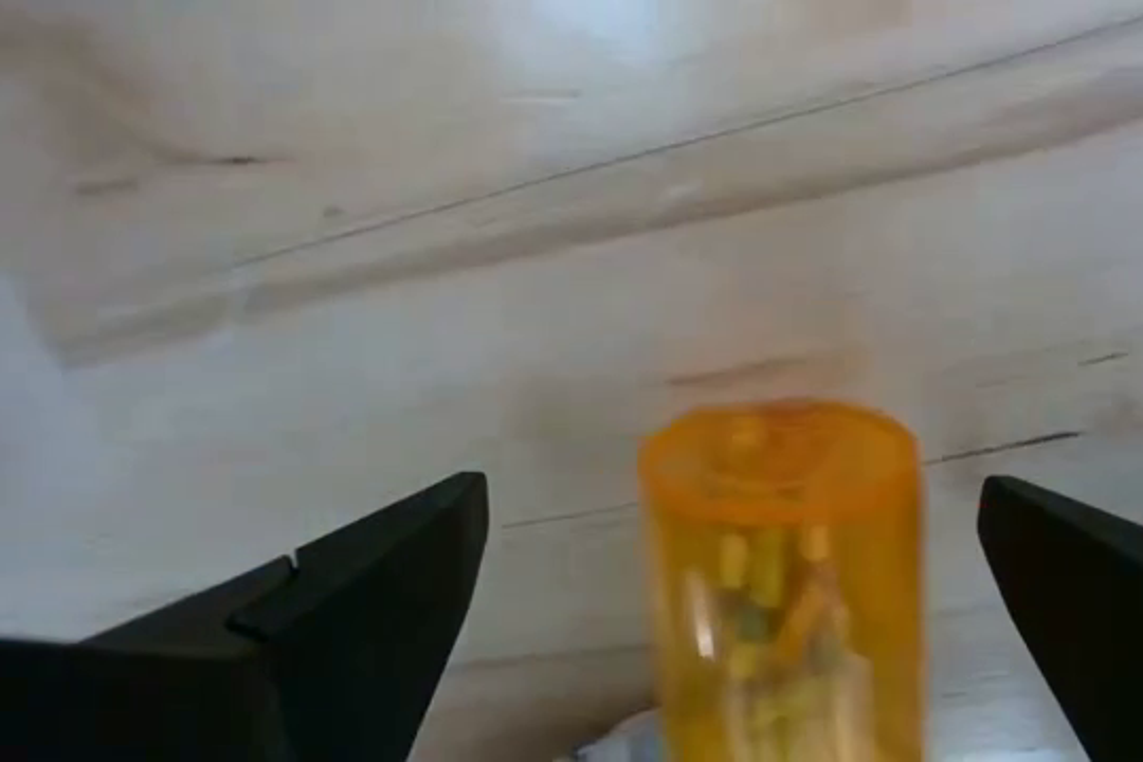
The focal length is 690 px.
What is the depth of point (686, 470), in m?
0.118
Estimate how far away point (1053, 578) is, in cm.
8.9
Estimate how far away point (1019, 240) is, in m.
0.105
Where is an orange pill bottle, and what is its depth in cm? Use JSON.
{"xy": [782, 570], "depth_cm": 11.0}
